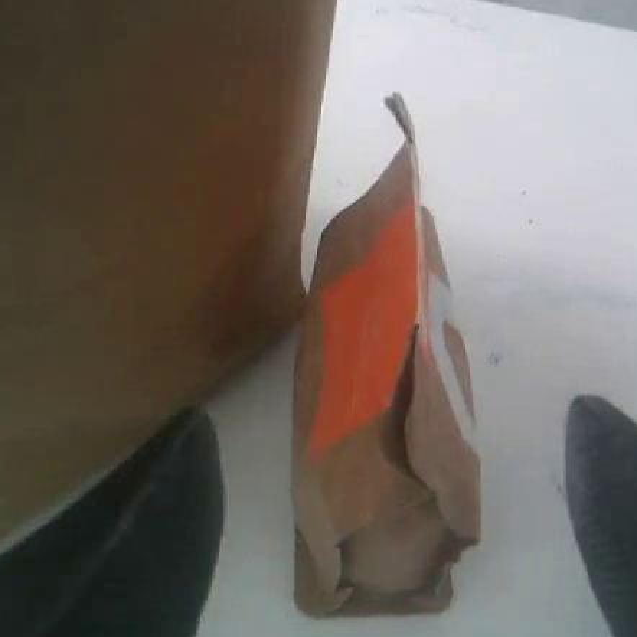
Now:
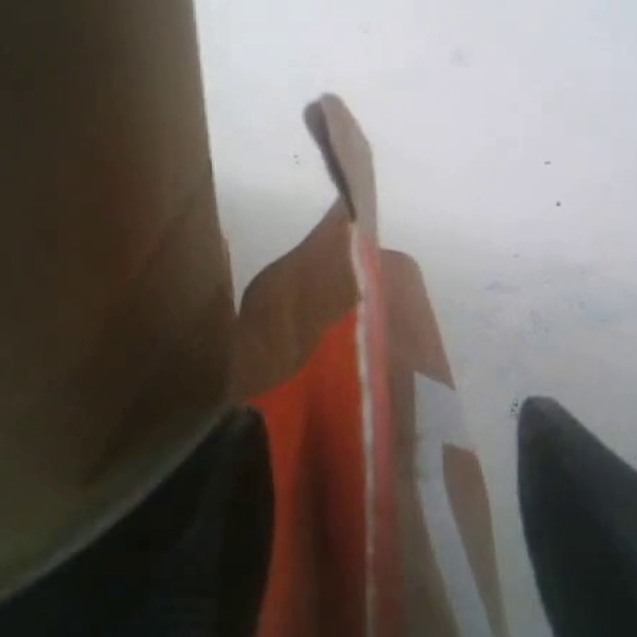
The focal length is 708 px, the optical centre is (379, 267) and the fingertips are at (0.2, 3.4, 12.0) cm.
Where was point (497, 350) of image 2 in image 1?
[482, 320]
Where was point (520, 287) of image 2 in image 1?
[501, 278]
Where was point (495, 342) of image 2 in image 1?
[481, 314]
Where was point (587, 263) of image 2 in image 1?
[550, 262]
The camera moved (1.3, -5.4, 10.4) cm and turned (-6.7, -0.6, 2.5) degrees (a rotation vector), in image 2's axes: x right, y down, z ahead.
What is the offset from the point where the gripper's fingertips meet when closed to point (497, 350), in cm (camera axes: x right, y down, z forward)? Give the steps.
In image 1: (482, 320)
Lens distortion: small
Corrected for the turn = (482, 320) rotated by (6.7, 0.6, -2.5) degrees = (490, 232)
Shift in y = 232 − 350 = -118 px
Pixels from centre = 232 − 267 = -35 px
Depth = (focal length × move down − pixels from centre × move ahead) / shift = (708 × (-5.4) − (-35) × 10.4) / (-118) = (-3823.2 − (-364)) / (-118) = -3459.2 / (-118) = 29.3 cm
Right of the camera = (x − centre x) × depth / focal length = (497 − 379) × 29.3 / 708 = 4.9 cm
Down from the camera = (y − centre y) × depth / focal length = (350 − 267) × 29.3 / 708 = 3.4 cm
From the fingertips = (right, down, depth) − fingertips = (4.9, 3.4, 29.3) − (0.2, 3.4, 12.0) = (4.7, 0.0, 17.3) cm
Between the fingers? no
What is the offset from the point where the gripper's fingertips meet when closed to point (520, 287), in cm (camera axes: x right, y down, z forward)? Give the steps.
In image 1: (501, 278)
Lens distortion: small
Corrected for the turn = (501, 278) rotated by (6.7, 0.6, -2.5) degrees = (508, 189)
Shift in y = 189 − 287 = -98 px
Pixels from centre = 189 − 267 = -78 px
Depth = (focal length × move down − pixels from centre × move ahead) / shift = (708 × (-5.4) − (-78) × 10.4) / (-98) = (-3823.2 − (-811.2)) / (-98) = -3012 / (-98) = 30.7 cm
Right of the camera = (x − centre x) × depth / focal length = (520 − 379) × 30.7 / 708 = 6.1 cm
Down from the camera = (y − centre y) × depth / focal length = (287 − 267) × 30.7 / 708 = 0.9 cm
From the fingertips = (right, down, depth) − fingertips = (6.1, 0.9, 30.7) − (0.2, 3.4, 12.0) = (5.9, -2.5, 18.7) cm
Between the fingers? no
